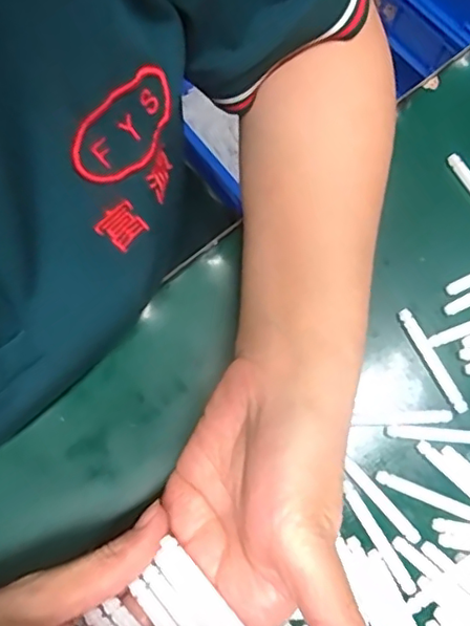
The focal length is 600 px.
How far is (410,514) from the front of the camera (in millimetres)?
281

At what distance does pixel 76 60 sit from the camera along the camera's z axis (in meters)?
0.196

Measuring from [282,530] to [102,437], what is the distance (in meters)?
0.128

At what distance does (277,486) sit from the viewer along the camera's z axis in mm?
195

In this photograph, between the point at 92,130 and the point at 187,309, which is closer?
the point at 92,130

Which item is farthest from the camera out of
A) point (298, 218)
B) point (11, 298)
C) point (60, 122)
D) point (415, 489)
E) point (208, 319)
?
point (208, 319)

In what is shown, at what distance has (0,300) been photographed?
224 millimetres

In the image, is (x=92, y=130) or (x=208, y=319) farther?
(x=208, y=319)

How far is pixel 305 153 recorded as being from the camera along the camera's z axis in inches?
10.48

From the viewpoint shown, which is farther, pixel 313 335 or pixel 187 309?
pixel 187 309

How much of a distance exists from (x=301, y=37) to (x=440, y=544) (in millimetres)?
243

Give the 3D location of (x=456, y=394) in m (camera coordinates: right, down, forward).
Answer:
(0.111, 0.041, 0.294)

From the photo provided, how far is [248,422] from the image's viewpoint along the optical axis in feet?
0.728

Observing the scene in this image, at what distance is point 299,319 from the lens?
0.236 metres

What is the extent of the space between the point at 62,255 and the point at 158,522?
0.358 ft

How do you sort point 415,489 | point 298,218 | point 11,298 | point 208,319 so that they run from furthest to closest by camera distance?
point 208,319 → point 415,489 → point 298,218 → point 11,298

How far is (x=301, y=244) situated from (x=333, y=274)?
1.8 centimetres

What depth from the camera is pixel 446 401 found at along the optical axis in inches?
11.61

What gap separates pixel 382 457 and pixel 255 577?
105 mm

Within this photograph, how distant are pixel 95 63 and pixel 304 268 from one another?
108 millimetres

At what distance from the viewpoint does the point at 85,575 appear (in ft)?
0.700

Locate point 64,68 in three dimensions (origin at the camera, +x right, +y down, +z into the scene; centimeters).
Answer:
(-5.5, -7.9, 19.6)

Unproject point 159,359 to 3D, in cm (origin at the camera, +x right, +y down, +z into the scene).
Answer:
(-3.8, 2.4, 30.5)
